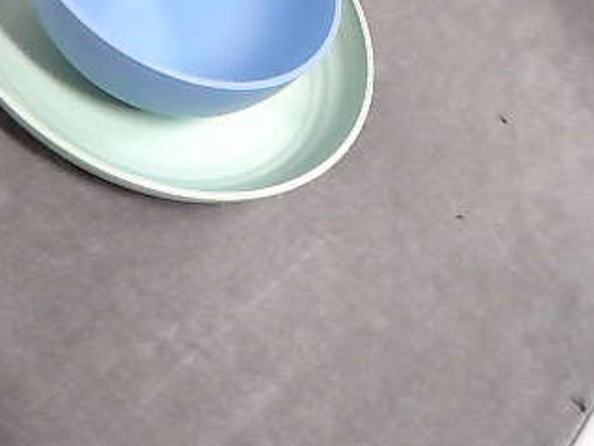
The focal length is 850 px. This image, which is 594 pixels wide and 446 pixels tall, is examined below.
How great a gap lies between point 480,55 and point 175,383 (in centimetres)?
28.4

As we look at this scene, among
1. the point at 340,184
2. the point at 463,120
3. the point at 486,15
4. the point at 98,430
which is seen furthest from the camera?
the point at 486,15

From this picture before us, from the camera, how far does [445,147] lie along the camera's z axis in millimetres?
453

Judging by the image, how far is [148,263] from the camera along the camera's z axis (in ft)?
1.110

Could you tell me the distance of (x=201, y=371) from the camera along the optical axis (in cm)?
32.6

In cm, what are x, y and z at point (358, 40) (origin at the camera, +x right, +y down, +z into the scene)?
(3.0, -8.9, 42.5)

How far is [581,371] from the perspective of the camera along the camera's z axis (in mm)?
422

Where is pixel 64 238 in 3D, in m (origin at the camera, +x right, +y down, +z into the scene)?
(-0.090, 0.006, 0.326)

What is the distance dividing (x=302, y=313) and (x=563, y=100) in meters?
0.245

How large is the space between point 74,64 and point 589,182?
11.86 inches

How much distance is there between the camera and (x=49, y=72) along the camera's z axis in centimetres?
35.3

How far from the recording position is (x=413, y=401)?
14.45 inches

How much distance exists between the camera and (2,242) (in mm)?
313

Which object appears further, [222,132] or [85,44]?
[222,132]

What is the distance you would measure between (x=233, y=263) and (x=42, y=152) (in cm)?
9.0

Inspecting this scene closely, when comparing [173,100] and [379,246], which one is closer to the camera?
[173,100]

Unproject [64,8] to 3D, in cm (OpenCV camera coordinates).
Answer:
(-8.4, -7.7, 30.9)

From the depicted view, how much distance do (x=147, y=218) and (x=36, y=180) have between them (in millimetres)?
46

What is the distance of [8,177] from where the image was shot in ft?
1.072

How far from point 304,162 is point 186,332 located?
0.100 metres

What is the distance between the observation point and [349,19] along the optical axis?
430mm

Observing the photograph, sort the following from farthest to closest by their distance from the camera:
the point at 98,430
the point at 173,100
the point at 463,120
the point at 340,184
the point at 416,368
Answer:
the point at 463,120, the point at 340,184, the point at 416,368, the point at 173,100, the point at 98,430

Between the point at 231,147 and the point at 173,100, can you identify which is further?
the point at 231,147
